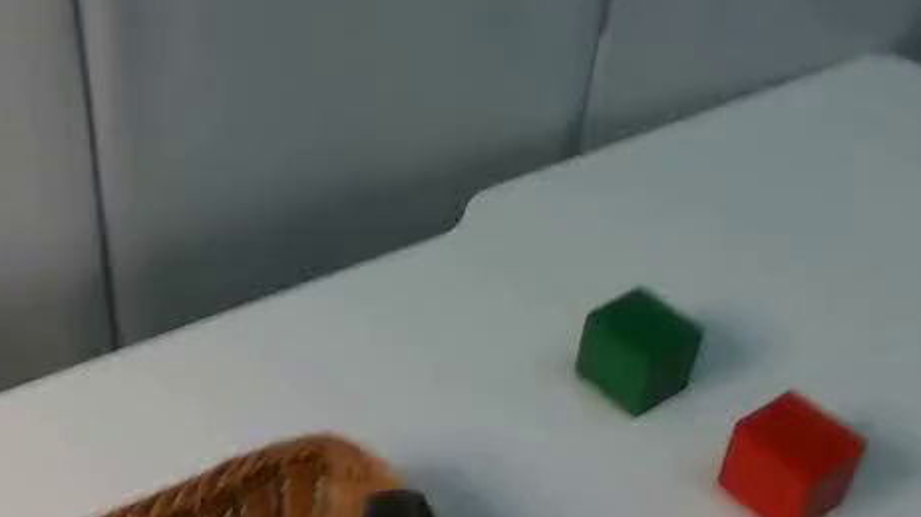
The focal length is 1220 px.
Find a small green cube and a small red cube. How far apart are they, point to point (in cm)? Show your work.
Small green cube: at (637, 350), depth ≈ 71.5 cm
Small red cube: at (790, 460), depth ≈ 64.6 cm
Difference across the image ≈ 8.3 cm
Depth difference = 71.5 − 64.6 = 6.9 cm
Distance = √(difference across the image² + depth difference²) = √(8.3² + 6.9²) = 10.8 cm
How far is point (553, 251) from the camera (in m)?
0.88
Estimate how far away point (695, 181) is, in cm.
96.5
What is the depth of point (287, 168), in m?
0.84
